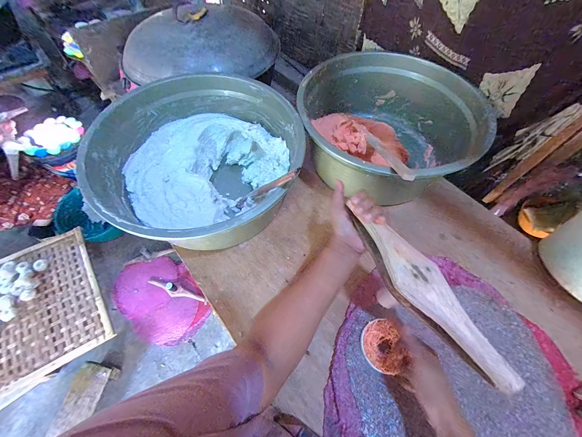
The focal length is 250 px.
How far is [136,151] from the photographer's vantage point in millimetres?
576

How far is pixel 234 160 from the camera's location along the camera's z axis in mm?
656

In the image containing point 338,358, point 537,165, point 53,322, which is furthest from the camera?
point 53,322

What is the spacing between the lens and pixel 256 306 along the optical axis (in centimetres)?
50.5

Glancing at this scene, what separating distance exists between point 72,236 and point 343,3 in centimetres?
150.6

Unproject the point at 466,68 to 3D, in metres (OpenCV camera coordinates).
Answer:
(0.411, -0.349, 0.589)

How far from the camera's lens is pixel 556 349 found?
0.464m

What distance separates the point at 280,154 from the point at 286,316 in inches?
13.87

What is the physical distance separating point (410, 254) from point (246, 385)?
10.46 inches

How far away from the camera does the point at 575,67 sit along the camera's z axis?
0.432 m

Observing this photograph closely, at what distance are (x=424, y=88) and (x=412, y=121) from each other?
3.58 inches

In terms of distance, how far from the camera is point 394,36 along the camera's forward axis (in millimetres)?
643

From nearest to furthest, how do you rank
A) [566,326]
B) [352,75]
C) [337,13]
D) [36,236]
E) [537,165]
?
[566,326], [537,165], [352,75], [337,13], [36,236]

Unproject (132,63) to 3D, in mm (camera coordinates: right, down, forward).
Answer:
(-442, -432, 703)

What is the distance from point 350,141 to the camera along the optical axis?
570mm

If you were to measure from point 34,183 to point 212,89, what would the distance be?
1.476 m

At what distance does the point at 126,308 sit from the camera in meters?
1.388

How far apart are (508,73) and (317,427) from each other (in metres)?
0.763

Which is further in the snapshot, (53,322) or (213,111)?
(53,322)

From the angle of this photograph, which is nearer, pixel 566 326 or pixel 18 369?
pixel 566 326

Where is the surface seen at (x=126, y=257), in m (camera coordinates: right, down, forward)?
(-1.036, 0.245, 1.584)

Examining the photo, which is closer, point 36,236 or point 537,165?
point 537,165

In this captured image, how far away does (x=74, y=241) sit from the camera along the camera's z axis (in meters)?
1.228
